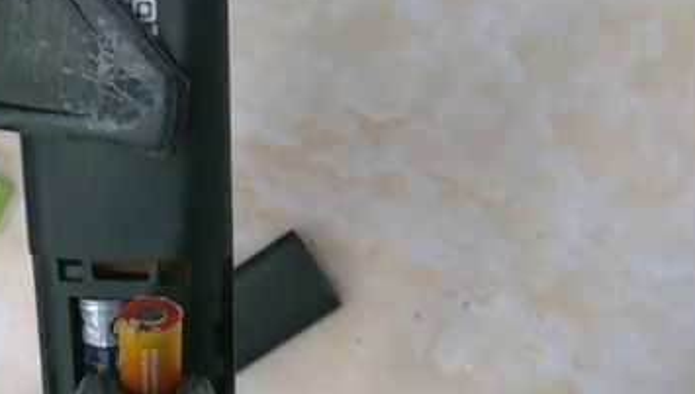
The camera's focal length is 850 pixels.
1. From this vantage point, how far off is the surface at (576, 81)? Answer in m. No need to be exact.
0.37 meters
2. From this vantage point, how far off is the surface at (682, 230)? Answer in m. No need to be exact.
0.35 meters
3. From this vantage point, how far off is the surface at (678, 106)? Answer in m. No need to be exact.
0.36 meters
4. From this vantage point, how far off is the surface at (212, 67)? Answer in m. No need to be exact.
0.14 meters
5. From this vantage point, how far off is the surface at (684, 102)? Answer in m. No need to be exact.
0.36 meters
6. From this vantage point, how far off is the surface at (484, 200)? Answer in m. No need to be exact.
0.36 meters
